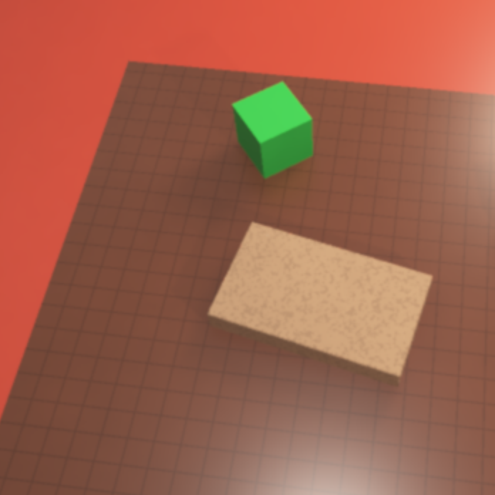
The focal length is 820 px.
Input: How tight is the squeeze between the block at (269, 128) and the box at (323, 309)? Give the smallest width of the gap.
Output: Approx. 60 mm
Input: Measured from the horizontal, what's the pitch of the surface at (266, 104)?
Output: Approx. 0 deg
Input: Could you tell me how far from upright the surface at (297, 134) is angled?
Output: Approx. 1 deg
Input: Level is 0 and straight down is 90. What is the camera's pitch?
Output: Approx. 58 deg
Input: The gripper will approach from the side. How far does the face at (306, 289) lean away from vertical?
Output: Approx. 90 deg
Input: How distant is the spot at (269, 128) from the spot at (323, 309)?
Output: Approx. 166 mm
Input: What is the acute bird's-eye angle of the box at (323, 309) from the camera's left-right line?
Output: Approx. 22 deg
